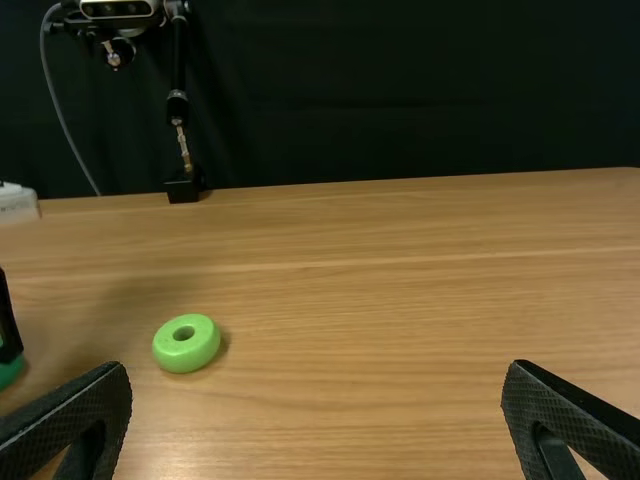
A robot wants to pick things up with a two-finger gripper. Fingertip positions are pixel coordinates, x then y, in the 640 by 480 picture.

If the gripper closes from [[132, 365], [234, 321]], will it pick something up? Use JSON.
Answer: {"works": true}

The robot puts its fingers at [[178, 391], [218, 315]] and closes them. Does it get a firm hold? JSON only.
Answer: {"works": true}

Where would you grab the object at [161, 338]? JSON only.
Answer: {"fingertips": [[142, 366], [232, 332]]}

